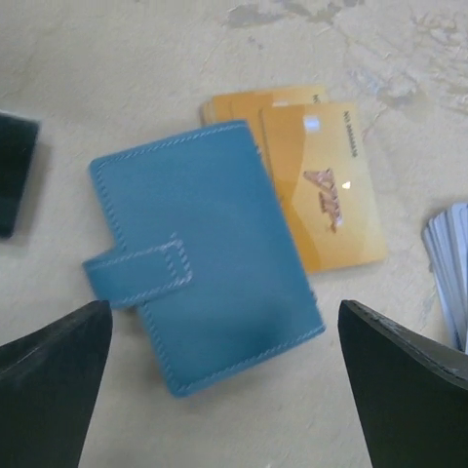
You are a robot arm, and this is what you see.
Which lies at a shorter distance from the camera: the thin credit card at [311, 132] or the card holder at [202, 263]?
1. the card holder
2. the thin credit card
1
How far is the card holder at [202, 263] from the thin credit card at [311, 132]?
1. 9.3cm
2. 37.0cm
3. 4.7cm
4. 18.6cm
1
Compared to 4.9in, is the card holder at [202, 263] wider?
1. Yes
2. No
2
